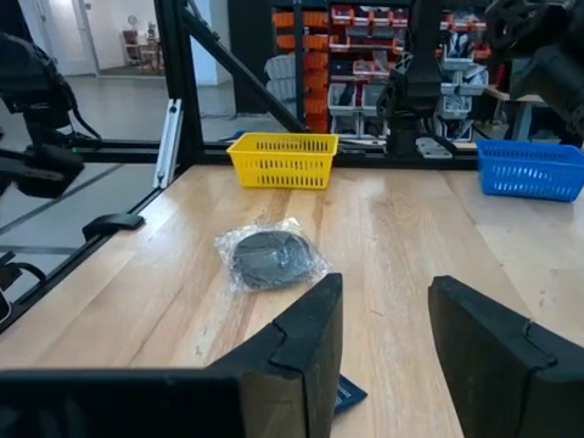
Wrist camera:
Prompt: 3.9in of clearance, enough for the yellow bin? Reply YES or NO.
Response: NO

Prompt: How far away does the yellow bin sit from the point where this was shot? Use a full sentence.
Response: In this image, the depth of the yellow bin is roughly 22.0in.

